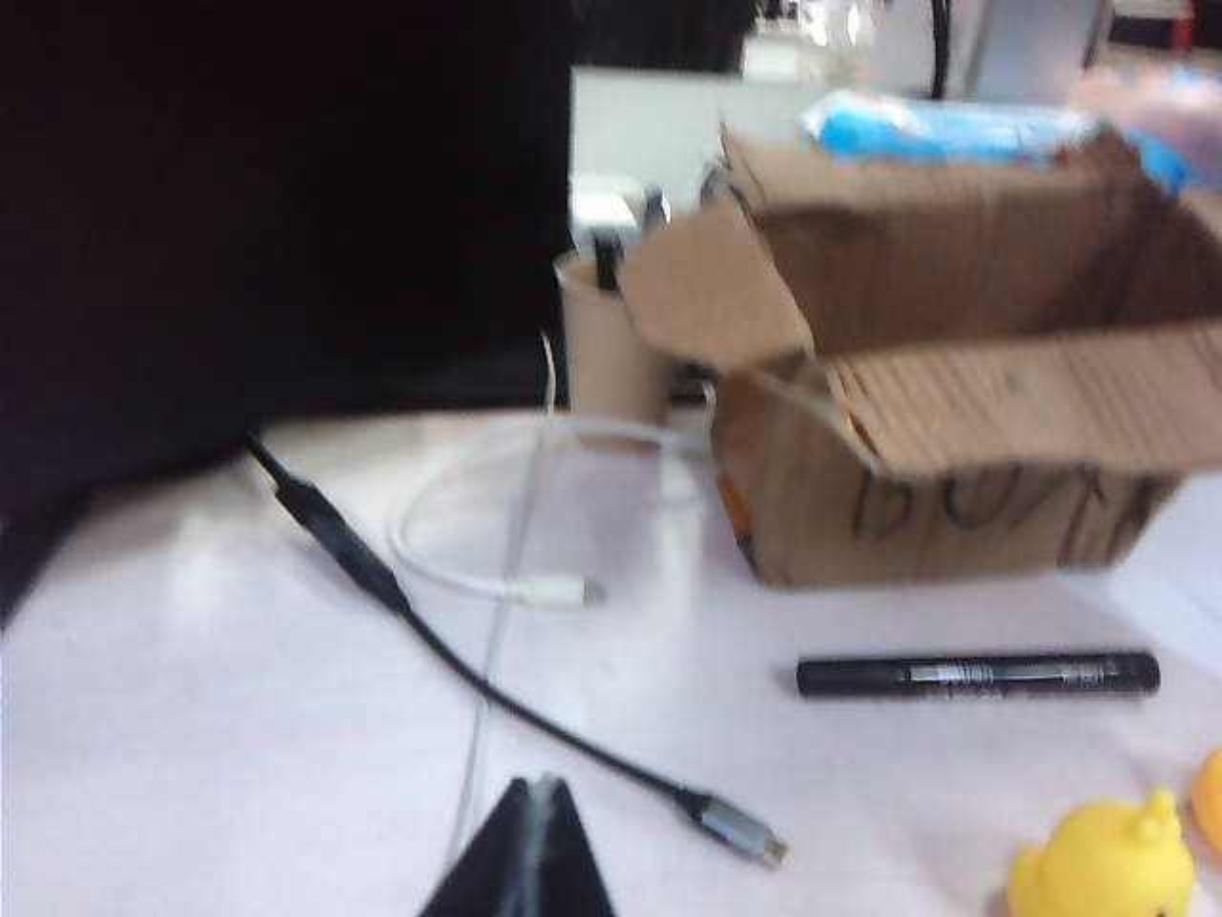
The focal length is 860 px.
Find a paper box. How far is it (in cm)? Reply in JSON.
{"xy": [965, 354], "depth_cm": 29.5}
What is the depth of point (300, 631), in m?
0.34
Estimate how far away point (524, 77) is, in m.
0.39
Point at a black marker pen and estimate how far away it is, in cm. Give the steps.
Location: (1041, 673)
Edge pixels: (797, 678), (1157, 671)
Apparent size = sqrt((1157 - 797)^2 + (678 - 671)^2) = 360 px
Actual size ≈ 13.9 cm
Distance from the camera = focal length * actual size / apparent size = 860 * 13.9 / 360 = 33.2 cm
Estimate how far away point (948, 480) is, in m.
0.36
